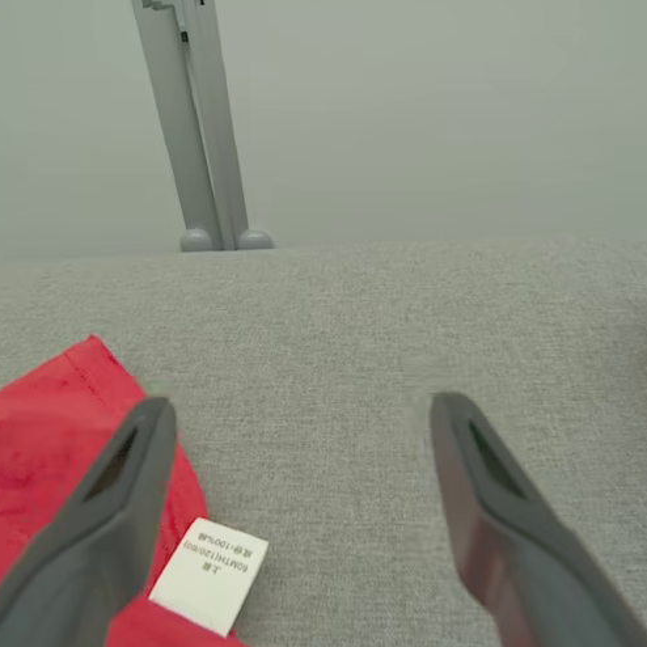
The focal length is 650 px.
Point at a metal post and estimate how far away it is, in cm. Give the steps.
Location: (186, 64)
Endpoints: (150, 79), (223, 63)
Size in pixels = √((223 − 150)² + (79 − 63)²) = 75 px
Actual size ≈ 7.7 cm
Depth = focal length × actual size ÷ size in pixels = 650 × 7.7 ÷ 75 = 66.7 cm
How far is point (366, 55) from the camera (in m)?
0.597
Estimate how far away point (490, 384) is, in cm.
28.2
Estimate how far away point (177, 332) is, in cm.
34.1
